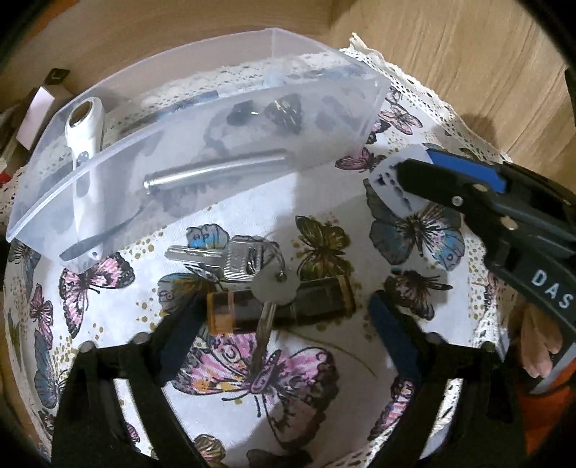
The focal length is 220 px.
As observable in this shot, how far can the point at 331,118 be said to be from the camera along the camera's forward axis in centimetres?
12.3

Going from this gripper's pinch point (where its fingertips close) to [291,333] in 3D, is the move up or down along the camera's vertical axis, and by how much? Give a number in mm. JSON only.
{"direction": "down", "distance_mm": 19}

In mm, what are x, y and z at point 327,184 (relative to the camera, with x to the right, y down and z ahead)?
(29, -35, 157)

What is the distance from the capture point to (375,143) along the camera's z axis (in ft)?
0.610

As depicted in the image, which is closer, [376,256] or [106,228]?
[106,228]

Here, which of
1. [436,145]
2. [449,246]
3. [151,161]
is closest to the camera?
[151,161]

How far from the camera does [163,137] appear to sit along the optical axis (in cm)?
7.7

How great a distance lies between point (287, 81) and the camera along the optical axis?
0.208m

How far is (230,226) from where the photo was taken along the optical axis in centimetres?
13.5

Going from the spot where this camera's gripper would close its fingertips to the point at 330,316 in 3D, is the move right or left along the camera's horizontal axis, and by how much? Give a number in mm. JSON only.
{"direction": "right", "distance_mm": 22}

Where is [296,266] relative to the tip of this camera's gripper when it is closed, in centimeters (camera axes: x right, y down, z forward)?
(0.5, -1.5, -0.4)

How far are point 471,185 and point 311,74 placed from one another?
0.559ft

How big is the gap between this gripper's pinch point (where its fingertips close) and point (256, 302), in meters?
0.030

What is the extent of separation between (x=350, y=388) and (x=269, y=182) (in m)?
0.141

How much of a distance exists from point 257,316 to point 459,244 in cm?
15.7

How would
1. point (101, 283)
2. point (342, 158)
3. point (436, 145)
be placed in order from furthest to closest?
point (436, 145), point (342, 158), point (101, 283)

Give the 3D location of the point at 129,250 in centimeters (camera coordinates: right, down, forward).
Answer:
(-10.5, 1.2, 11.9)

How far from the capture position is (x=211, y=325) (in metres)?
0.098

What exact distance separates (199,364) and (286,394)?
4.8 centimetres

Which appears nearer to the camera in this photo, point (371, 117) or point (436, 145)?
point (371, 117)

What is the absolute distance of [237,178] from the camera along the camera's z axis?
0.132 metres

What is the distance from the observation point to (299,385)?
9.5cm

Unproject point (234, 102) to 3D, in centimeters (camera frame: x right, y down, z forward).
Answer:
(-2.3, -5.7, 8.2)

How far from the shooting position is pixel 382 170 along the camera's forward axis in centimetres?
11.3

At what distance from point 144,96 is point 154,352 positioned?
0.259 m

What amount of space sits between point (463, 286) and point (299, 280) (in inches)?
4.94
